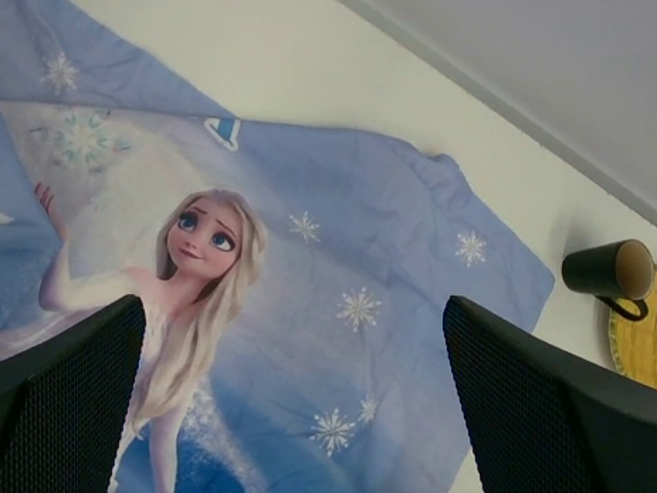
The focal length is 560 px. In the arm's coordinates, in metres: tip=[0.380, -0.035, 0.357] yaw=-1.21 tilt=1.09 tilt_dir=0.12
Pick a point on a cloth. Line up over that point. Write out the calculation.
Cloth: at (318, 323)
Going straight down, the gripper lands at: (118, 321)
Gap right in the image ≈ 0.177 m
Gap up in the image ≈ 0.001 m
Image right, in the arm's axes = (cos(yaw), sin(yaw)) = (cos(-1.21), sin(-1.21)) = (0.353, -0.936)
Image up, in the arm's axes = (-sin(yaw), cos(yaw)) = (0.936, 0.353)
Move = gap right · image right + gap up · image up = 0.177 · (0.353, -0.936) + 0.001 · (0.936, 0.353) = (0.063, -0.165) m
Target = tip + move = (0.380, -0.035) + (0.063, -0.165) = (0.443, -0.200) m
Length of the move = √(0.063² + (-0.165)²) = 0.177 m
Lined up before moving (within 0.02 m)? 0.177 ≥ 0.02, so no
